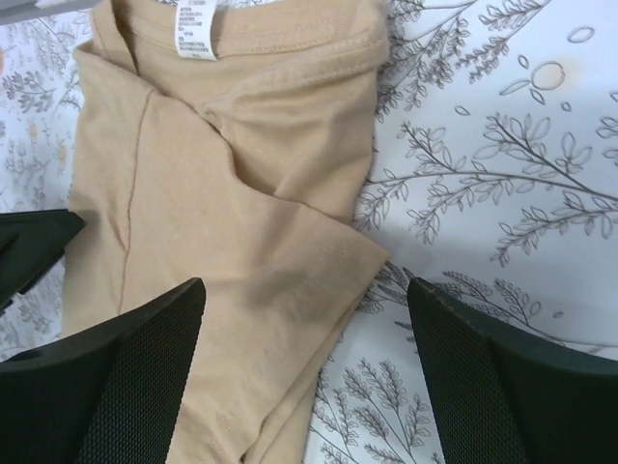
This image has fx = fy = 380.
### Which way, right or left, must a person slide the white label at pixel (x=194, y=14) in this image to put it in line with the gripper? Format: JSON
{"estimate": "right"}

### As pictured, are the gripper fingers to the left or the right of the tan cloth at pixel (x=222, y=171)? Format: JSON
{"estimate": "right"}

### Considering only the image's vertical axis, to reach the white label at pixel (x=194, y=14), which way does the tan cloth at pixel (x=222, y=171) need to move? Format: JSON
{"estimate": "up"}

